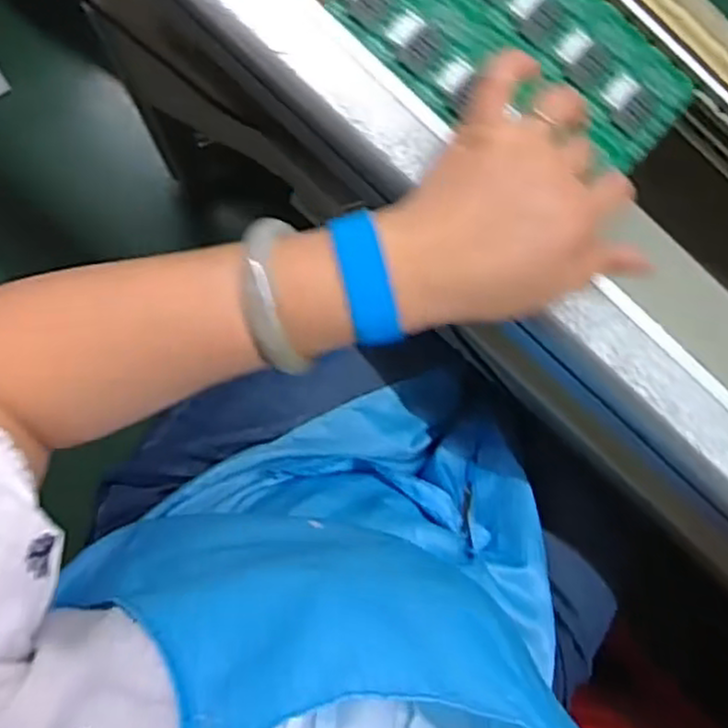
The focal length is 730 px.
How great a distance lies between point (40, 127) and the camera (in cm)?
119.6

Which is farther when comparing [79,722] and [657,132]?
[657,132]

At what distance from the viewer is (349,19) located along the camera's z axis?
38.6 cm

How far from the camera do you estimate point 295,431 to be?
53.3 centimetres

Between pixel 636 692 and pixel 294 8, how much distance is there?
1.127 metres

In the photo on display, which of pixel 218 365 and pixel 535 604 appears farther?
pixel 535 604

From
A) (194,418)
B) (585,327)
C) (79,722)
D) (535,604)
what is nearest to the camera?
(79,722)

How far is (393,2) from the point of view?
0.391m

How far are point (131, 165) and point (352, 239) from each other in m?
1.033

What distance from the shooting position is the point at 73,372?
30.5 centimetres

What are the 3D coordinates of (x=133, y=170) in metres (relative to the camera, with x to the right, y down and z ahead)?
(-0.392, -0.330, 1.228)

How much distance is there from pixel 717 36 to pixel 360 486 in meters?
0.350

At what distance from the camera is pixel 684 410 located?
0.399 metres

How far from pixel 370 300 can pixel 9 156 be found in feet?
3.768

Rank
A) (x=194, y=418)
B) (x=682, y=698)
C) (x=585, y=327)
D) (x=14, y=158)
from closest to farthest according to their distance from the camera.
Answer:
1. (x=585, y=327)
2. (x=194, y=418)
3. (x=682, y=698)
4. (x=14, y=158)

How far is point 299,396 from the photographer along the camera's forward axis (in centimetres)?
53.1

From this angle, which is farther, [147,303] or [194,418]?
[194,418]

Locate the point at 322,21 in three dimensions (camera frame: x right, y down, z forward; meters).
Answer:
(-0.022, -0.184, 0.378)

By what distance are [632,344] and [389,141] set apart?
0.170 meters

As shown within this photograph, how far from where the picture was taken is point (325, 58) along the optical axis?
0.377 metres

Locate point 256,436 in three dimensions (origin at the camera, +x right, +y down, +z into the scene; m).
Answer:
(-0.076, 0.050, 0.526)

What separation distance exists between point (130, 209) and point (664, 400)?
1.085m

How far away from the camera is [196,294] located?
31.0 cm
